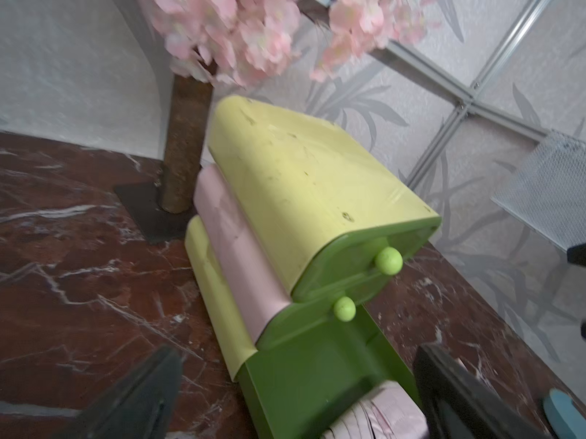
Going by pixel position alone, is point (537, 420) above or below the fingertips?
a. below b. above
a

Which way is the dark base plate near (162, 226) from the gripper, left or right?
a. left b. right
a

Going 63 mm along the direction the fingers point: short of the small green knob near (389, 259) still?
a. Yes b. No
a

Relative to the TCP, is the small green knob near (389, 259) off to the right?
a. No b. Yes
b

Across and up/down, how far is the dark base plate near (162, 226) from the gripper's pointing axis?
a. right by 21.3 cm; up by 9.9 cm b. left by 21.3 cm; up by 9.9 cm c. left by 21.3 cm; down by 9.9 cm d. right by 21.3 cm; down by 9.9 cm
c

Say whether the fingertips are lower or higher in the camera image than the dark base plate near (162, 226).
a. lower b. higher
a

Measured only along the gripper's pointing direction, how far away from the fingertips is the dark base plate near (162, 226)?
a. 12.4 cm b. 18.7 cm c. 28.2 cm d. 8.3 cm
c

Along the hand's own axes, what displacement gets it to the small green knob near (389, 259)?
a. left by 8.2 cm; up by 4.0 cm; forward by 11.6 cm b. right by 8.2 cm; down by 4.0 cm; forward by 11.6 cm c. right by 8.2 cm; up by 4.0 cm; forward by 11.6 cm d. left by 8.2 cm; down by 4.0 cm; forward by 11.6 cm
b

